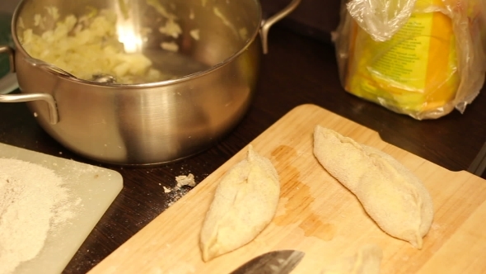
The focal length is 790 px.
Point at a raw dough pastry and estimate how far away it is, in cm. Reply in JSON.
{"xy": [378, 185], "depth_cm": 60.1}
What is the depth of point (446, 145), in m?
0.692
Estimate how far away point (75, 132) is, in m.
0.634
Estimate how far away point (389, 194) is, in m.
0.594
